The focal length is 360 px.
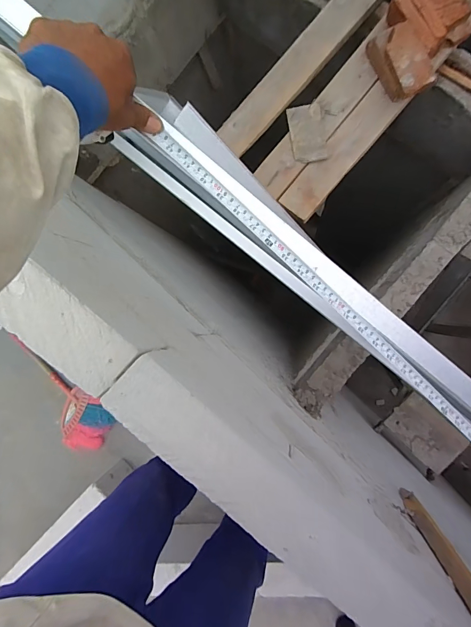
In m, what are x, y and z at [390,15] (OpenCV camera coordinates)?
(0.436, -0.840, 1.018)

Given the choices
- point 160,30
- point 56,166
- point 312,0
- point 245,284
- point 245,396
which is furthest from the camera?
point 245,284

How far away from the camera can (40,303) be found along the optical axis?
50.7 cm

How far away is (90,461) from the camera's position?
4.060ft

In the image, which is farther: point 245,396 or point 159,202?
point 159,202

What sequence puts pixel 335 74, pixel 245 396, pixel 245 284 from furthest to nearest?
pixel 245 284
pixel 335 74
pixel 245 396

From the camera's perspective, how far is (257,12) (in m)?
1.413

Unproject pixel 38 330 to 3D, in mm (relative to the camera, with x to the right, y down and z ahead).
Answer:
(-278, 24, 510)

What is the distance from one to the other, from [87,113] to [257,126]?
0.958 meters

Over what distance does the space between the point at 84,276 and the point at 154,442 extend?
302mm

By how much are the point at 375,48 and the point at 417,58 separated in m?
0.144

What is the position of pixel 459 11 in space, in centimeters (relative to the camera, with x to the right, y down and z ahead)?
(60.2, -81.1, 97.0)

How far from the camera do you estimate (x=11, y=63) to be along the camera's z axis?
0.225 m

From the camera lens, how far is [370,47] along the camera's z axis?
106.0cm

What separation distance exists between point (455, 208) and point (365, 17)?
0.644 meters

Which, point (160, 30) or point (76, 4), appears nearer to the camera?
point (76, 4)

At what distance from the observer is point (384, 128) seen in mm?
1081

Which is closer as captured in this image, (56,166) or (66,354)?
(56,166)

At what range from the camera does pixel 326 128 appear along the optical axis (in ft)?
3.614

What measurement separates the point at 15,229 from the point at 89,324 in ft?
0.970

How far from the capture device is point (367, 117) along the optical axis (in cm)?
108.3

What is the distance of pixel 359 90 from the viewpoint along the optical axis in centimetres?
108.4

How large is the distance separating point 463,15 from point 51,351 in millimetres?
1310
